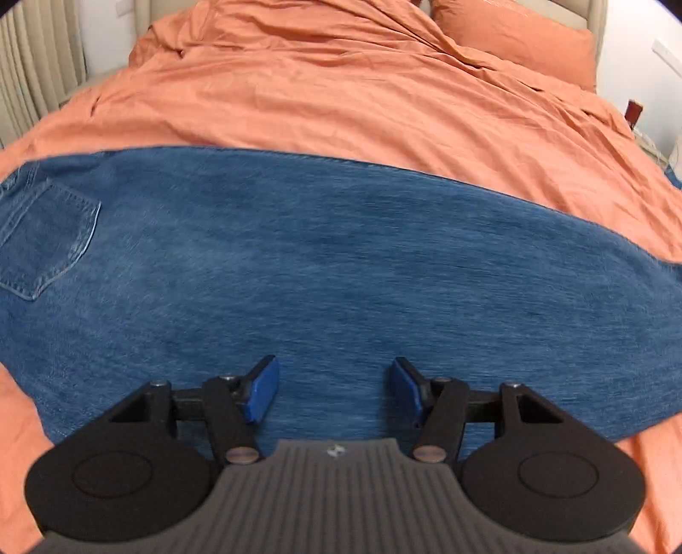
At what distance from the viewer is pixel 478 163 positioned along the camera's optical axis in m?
0.305

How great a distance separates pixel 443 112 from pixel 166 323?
0.409 m

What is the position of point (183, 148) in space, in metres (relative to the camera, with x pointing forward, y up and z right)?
(0.260, 0.136, -0.156)

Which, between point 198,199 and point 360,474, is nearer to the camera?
point 360,474

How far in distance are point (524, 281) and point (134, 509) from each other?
0.243m

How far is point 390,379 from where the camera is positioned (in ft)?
0.532

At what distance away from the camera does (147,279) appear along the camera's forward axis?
19.0 centimetres

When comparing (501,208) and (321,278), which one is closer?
(321,278)

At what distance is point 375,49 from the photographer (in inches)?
21.91

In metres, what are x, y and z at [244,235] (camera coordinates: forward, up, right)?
(0.214, 0.037, -0.070)

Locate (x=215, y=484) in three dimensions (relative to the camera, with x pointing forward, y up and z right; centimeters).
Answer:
(4.8, -3.7, -2.4)

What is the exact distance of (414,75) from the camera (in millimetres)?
465

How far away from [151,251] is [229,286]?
0.079m

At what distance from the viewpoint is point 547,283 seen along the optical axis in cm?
20.7

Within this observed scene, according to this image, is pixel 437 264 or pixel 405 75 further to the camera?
pixel 405 75

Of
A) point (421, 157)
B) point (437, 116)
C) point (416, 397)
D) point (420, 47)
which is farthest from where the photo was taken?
point (420, 47)

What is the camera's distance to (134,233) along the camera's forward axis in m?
0.214

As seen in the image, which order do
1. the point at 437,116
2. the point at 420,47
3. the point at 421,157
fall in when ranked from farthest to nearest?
the point at 420,47
the point at 437,116
the point at 421,157

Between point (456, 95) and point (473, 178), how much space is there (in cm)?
25.5

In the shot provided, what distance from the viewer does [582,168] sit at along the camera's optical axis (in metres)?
0.332

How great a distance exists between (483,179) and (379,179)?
0.122 m

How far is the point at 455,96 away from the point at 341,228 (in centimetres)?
38.8

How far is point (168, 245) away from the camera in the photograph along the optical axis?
0.208 m
